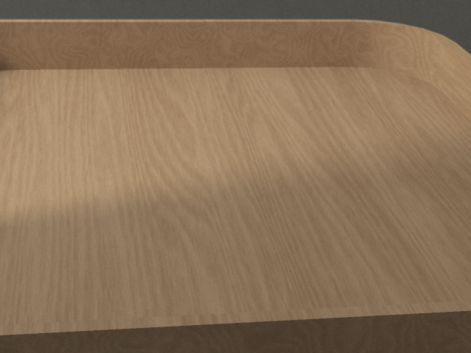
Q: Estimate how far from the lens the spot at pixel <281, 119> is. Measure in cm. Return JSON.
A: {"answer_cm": 45.9}
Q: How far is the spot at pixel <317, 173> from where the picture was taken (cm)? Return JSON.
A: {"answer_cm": 40.4}
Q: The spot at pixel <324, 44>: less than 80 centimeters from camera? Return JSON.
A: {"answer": true}
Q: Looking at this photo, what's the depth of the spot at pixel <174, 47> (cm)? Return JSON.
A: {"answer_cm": 51.7}
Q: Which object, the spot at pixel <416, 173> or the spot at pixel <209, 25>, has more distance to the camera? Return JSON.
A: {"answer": "spot at pixel <209, 25>"}
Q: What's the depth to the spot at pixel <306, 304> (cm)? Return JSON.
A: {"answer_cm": 31.0}
